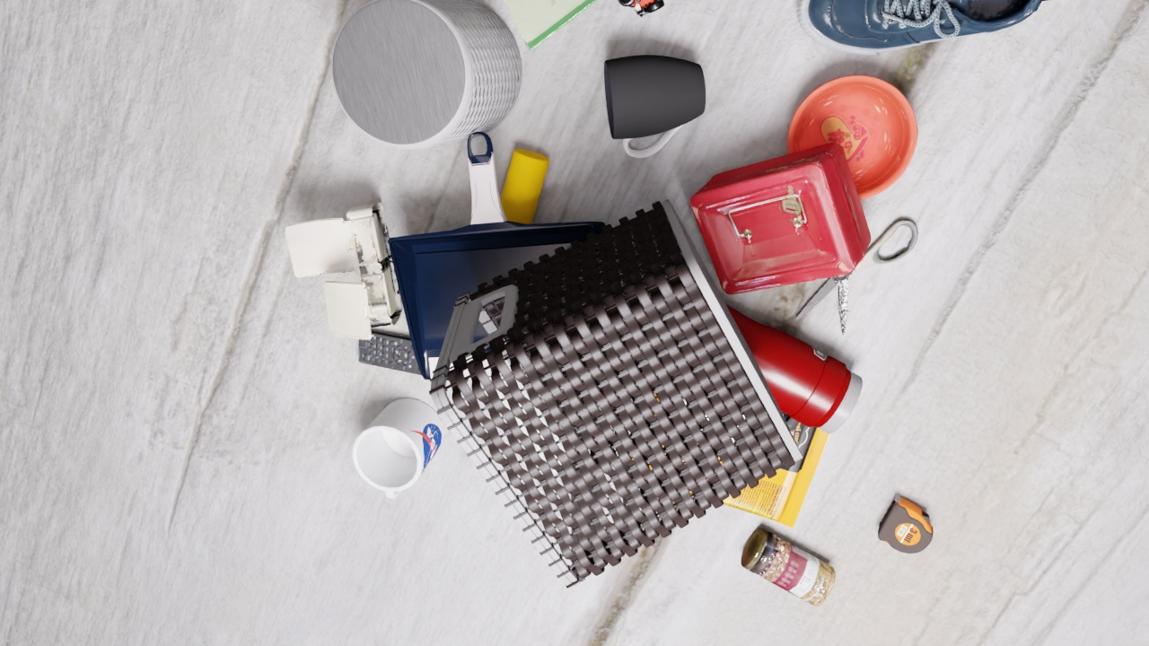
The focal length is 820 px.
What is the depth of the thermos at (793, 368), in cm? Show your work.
Edges: (727, 309), (860, 379)
Real span parallel to the image plane ≈ 17.4 cm
Span in pixels = sqrt((860 - 727)^2 + (379 - 309)^2) = 150 px
Depth = focal length * real span / span in pixels = 820 * 17.4 / 150 = 95.1 cm
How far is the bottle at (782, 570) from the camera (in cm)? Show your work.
Edges: (745, 542), (831, 589)
Real span parallel to the image plane ≈ 12.4 cm
Span in pixels = sqrt((831 - 745)^2 + (589 - 542)^2) = 98 px
Depth = focal length * real span / span in pixels = 820 * 12.4 / 98 = 103.8 cm
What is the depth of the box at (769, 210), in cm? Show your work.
Edges: (705, 245), (861, 203)
Real span parallel to the image plane ≈ 17.1 cm
Span in pixels = sqrt((861 - 705)^2 + (245 - 203)^2) = 162 px
Depth = focal length * real span / span in pixels = 820 * 17.1 / 162 = 86.6 cm
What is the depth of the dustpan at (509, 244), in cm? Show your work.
Edges: (423, 377), (600, 222)
Real span parallel to the image plane ≈ 26.2 cm
Span in pixels = sqrt((600 - 423)^2 + (377 - 222)^2) = 235 px
Depth = focal length * real span / span in pixels = 820 * 26.2 / 235 = 91.4 cm
